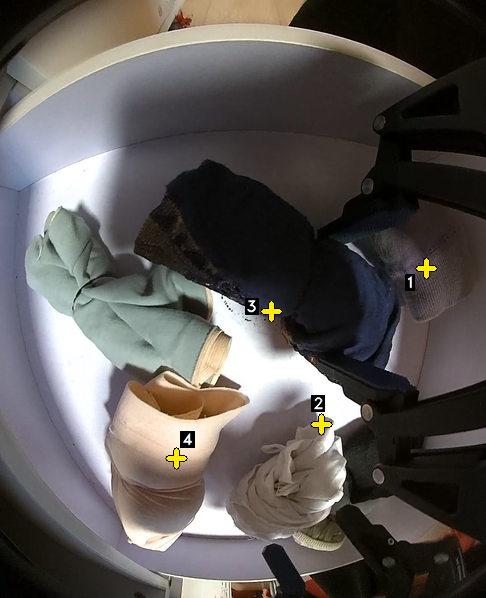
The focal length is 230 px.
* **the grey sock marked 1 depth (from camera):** 112 mm
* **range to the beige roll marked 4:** 96 mm
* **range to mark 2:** 134 mm
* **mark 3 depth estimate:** 111 mm
